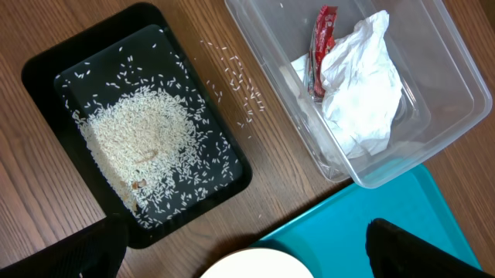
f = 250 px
Need the vertical delta between the gripper's pointing axis and the black tray at column 134, row 29 in end-effector coordinates.
A) up 6 cm
B) down 6 cm
A) up 6 cm
does the tool need to go right to center on the black tray at column 134, row 29
A) Yes
B) No
B) No
If the end effector travels 40 cm straight along where it's pointed, does it stop short of the black tray at column 134, row 29?
A) No
B) Yes
A) No
